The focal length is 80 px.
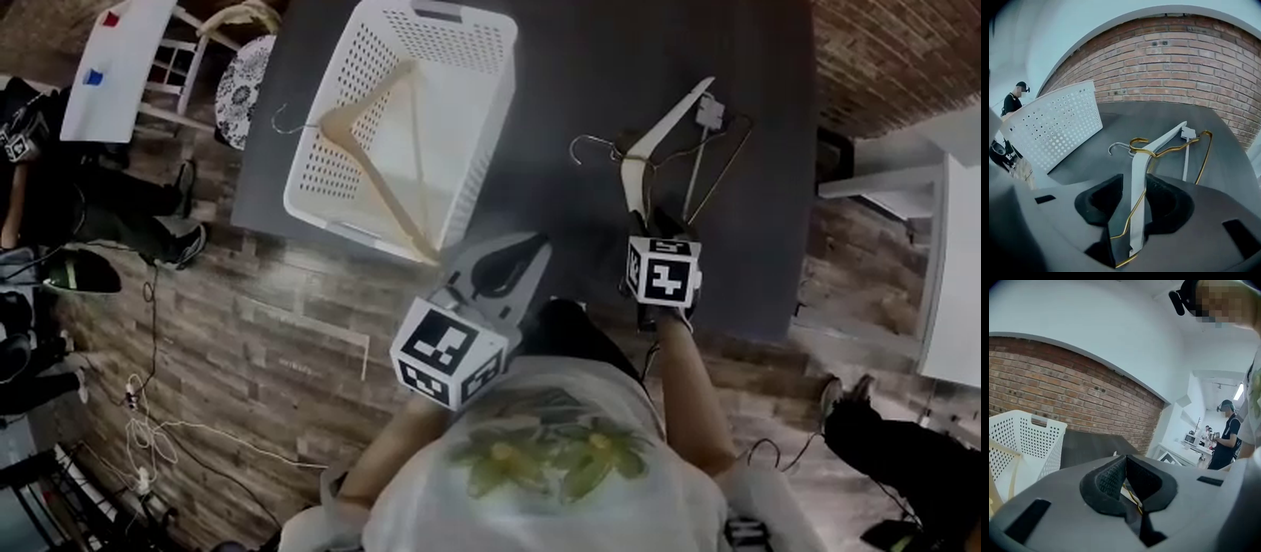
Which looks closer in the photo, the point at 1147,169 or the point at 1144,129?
the point at 1147,169

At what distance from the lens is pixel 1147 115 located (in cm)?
41.2

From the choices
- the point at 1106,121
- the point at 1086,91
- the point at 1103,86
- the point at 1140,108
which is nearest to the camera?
the point at 1086,91

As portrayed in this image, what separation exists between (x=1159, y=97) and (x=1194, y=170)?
22.83 inches

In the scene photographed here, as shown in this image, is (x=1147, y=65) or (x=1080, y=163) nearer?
(x=1080, y=163)

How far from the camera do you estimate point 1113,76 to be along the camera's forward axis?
2.058 feet

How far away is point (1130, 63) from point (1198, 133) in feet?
2.19

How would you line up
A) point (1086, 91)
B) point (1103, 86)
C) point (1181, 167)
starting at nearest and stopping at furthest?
1. point (1181, 167)
2. point (1086, 91)
3. point (1103, 86)

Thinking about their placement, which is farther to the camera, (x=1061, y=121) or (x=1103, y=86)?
(x=1103, y=86)

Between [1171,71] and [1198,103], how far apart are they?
0.30m

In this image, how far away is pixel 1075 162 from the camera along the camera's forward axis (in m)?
0.24

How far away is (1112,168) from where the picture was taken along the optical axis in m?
0.21

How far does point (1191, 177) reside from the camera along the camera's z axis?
13.7 centimetres

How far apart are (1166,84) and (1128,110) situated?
349 millimetres

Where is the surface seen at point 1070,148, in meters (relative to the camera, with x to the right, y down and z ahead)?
(-0.204, 0.047, 0.275)

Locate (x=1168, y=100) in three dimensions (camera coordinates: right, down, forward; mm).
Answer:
(336, -281, 535)

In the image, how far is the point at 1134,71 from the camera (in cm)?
52.4

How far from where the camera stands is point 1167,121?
0.34 meters

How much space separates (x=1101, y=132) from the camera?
0.36m

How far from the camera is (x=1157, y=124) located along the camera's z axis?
1.078 feet

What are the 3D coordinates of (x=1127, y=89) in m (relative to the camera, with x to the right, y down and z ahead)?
(0.014, -0.410, 0.649)

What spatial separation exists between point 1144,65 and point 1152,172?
682mm

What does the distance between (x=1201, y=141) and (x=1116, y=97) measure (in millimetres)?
763
